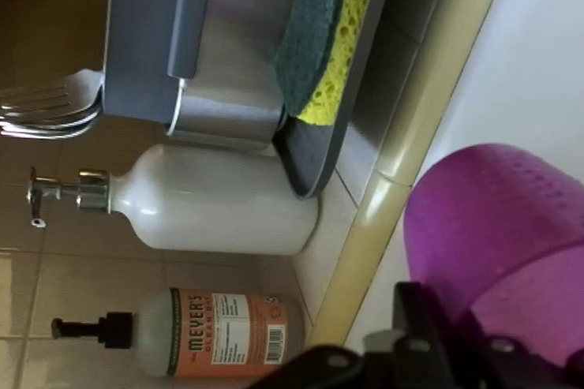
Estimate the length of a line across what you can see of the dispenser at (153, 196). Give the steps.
Actual span: about 20.2 cm
Edge pixels: (27, 190), (317, 204)
Apparent span = sqrt((317 - 27)^2 + (204 - 190)^2) = 290 px
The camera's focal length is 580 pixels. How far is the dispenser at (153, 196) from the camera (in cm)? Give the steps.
Distance = focal length * actual span / apparent span = 580 * 20.2 / 290 = 40.4 cm
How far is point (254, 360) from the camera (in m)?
0.454
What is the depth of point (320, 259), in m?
0.442
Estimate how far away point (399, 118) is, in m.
0.351
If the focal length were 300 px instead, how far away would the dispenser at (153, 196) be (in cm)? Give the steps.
Distance = focal length * actual span / apparent span = 300 * 20.2 / 290 = 20.9 cm
